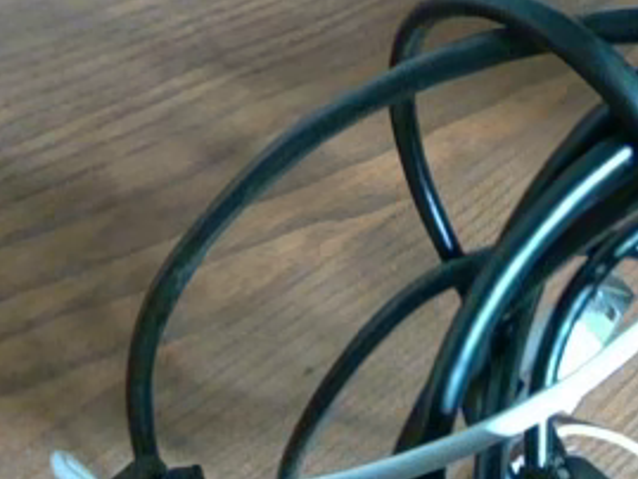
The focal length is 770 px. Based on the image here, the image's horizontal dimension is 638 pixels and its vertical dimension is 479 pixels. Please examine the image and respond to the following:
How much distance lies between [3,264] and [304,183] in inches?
4.33

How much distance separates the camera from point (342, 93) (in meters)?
0.320

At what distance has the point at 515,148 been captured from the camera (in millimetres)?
335

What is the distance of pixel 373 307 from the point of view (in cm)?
28.7

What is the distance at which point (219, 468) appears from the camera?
251mm

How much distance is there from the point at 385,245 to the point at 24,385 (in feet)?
0.445

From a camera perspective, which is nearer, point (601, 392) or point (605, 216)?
point (605, 216)

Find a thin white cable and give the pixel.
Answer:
[406, 465]

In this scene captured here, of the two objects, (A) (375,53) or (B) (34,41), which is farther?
(A) (375,53)

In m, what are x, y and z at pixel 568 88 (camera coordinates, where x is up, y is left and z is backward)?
(0.071, -0.118, -0.357)

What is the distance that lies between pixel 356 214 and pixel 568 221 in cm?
20.8

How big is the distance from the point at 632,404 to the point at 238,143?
0.613 ft

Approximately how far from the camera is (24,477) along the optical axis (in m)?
0.235

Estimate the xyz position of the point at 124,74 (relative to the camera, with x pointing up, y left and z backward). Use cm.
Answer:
(6.2, 7.3, -29.5)

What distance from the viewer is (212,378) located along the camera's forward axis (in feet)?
0.856

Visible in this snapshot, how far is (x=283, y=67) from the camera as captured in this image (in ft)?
1.037

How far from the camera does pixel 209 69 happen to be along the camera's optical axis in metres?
0.306

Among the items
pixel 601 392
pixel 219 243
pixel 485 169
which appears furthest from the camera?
pixel 485 169
